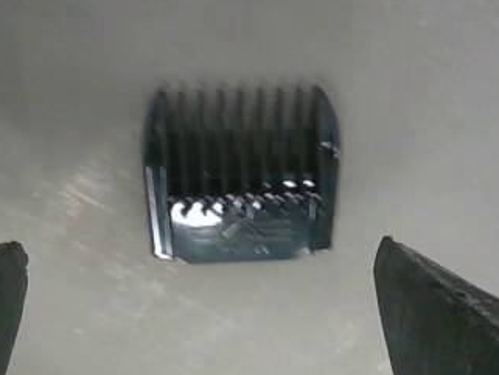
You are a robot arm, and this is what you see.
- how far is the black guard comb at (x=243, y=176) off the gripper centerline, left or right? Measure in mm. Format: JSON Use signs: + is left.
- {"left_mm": -11}
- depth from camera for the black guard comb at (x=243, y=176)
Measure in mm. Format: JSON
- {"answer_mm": 154}
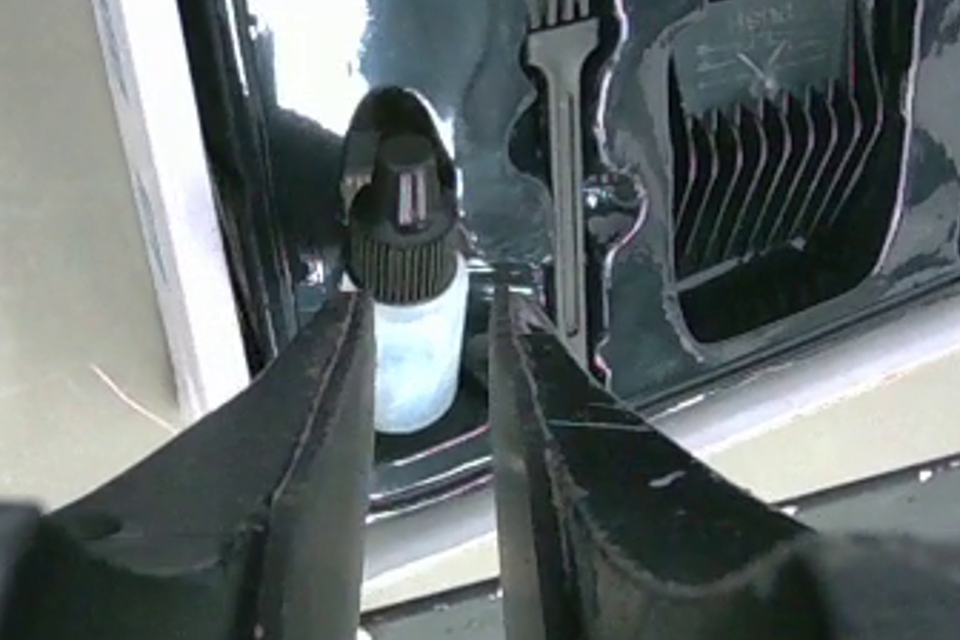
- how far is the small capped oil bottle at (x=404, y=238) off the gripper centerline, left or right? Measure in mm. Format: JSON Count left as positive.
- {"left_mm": 3}
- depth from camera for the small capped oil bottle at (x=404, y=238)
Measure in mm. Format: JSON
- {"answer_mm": 160}
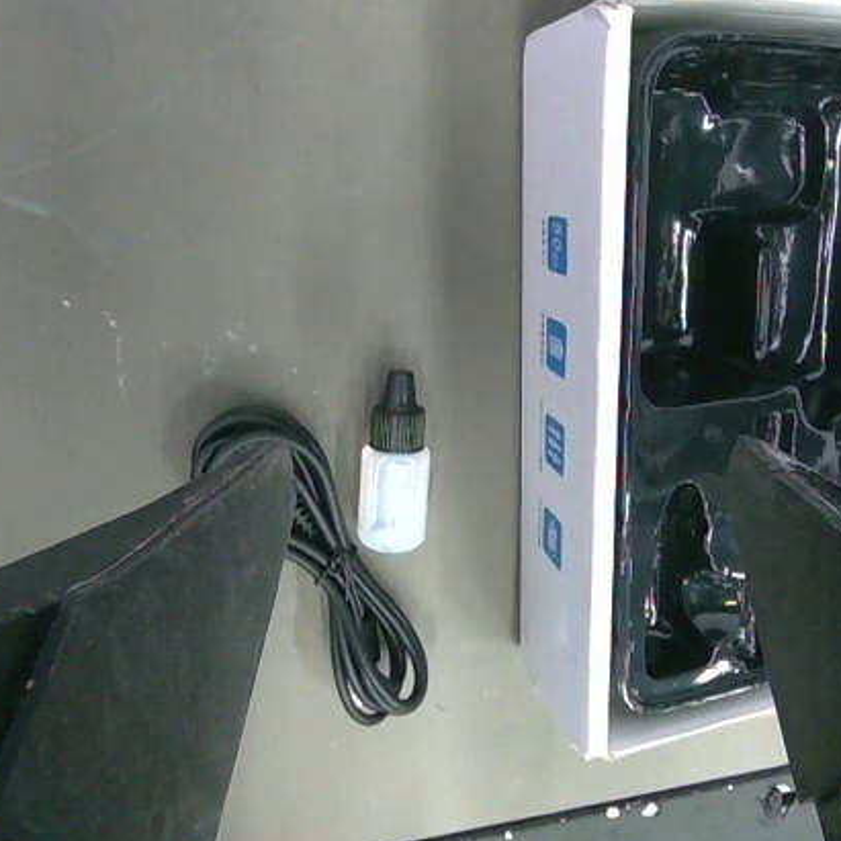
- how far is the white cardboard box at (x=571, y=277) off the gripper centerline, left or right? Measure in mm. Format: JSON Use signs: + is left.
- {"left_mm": -16}
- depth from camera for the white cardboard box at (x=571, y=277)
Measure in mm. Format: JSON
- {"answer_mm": 212}
